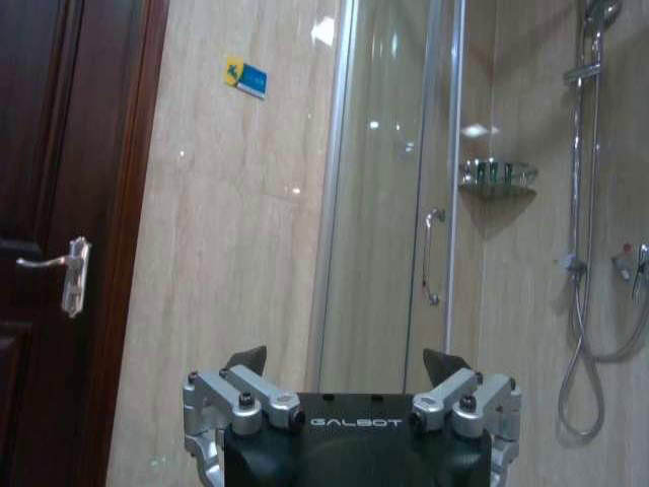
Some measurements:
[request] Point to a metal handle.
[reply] [75, 276]
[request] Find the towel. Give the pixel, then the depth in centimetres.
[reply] The camera can't see the towel from here.
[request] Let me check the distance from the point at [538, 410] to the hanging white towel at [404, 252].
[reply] No hanging white towel in view, so I can't say.
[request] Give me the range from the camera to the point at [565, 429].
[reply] 116.1 cm, roughly.
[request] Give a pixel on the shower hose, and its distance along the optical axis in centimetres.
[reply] [578, 305], 116.7 cm
